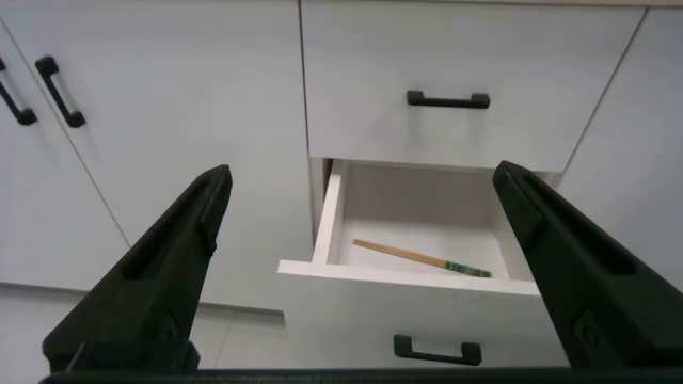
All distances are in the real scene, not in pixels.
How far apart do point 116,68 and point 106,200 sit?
0.26 meters

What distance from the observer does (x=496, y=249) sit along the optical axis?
0.60 m

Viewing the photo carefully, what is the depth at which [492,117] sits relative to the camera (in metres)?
0.45

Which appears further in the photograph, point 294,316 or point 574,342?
point 294,316

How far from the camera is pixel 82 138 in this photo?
20.91 inches

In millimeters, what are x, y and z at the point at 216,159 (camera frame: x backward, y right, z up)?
(-530, -188, 59)

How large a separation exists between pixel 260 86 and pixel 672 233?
67.5cm

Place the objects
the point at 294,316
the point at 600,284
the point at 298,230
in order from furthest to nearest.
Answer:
1. the point at 298,230
2. the point at 294,316
3. the point at 600,284

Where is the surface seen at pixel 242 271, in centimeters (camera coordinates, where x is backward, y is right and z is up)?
(-70.0, -19.4, -14.7)

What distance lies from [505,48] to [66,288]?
1.01 m

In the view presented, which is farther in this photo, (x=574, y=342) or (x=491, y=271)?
(x=491, y=271)

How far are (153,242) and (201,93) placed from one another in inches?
16.78

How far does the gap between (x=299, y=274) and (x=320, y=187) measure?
212mm

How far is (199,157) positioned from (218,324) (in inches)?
18.51

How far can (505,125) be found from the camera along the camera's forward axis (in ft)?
1.49

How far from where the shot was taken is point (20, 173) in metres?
0.59

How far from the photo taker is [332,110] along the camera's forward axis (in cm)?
46.2

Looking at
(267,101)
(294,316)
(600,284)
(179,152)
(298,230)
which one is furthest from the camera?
(298,230)

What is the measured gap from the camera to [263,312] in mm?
841

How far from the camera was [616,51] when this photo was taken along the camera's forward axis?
387mm

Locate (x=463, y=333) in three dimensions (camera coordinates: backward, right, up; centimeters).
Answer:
(-40.0, 14.3, -15.5)

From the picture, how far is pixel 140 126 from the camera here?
507mm

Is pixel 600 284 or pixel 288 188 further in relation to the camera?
pixel 288 188
